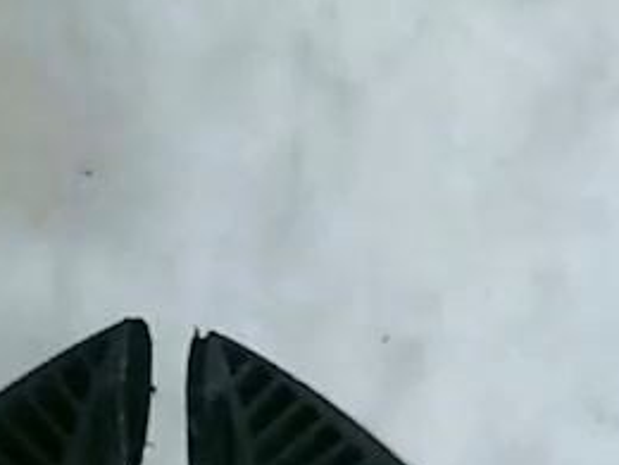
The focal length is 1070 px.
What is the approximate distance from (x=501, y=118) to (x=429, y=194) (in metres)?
0.01

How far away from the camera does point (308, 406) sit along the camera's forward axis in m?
0.12

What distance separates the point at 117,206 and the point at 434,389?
5.8 centimetres

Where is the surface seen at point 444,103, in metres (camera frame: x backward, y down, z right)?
(-0.150, -0.018, 0.018)

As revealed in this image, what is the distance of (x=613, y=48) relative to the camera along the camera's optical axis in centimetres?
14.6

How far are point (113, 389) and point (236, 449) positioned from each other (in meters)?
0.02

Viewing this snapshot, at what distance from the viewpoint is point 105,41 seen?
0.14m

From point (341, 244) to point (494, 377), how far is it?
0.111ft

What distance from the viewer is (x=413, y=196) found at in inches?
6.14

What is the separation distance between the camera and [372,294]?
0.16m

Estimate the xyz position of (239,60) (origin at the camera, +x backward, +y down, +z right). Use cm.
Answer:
(-14.6, -2.3, -1.0)

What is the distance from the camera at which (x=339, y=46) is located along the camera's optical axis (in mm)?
145

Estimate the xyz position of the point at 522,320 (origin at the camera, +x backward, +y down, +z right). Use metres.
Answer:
(-0.166, 0.013, 0.032)

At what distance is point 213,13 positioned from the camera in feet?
0.47

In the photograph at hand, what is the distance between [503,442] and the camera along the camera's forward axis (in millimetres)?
176

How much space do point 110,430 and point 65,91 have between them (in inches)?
1.98

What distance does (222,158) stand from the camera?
6.00 inches
